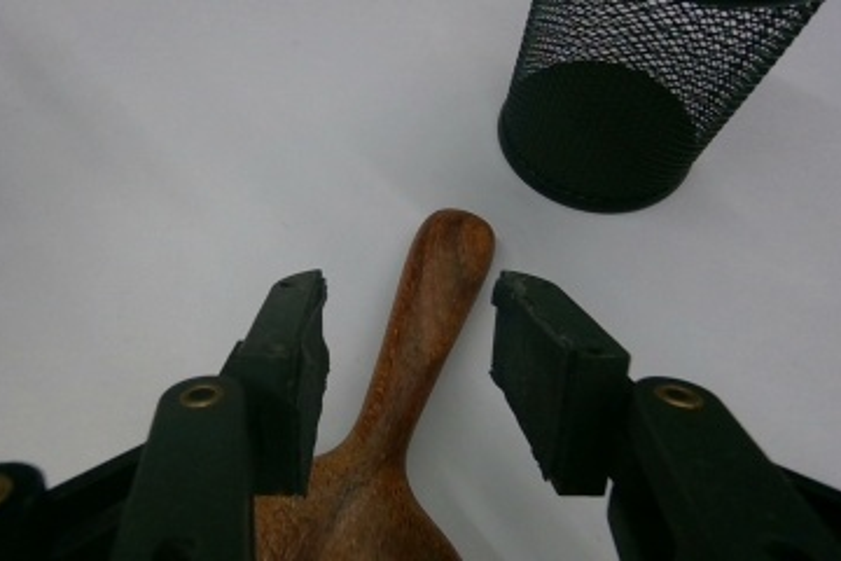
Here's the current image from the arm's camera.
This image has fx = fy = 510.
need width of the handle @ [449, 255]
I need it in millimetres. about 20 mm
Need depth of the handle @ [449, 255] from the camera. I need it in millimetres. about 178 mm
